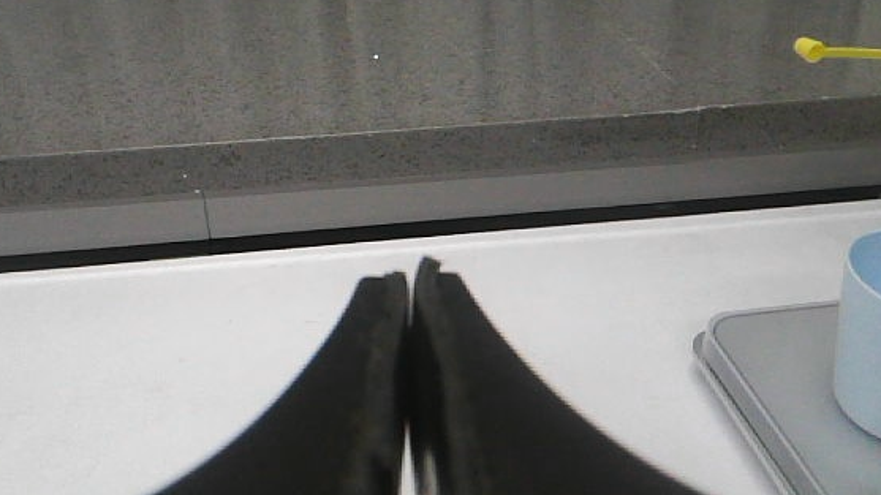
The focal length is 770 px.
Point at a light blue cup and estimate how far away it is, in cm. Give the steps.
Position in the image: (875, 306)
Opposite edges: (873, 233), (873, 432)
Size in pixels = 432 - 233 = 199 px
True size ~ 9.3 cm
Distance from the camera = focal length * true size / size in pixels = 770 * 9.3 / 199 = 36.0 cm
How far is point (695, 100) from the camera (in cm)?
58.4
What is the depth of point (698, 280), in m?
0.542
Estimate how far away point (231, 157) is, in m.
0.551
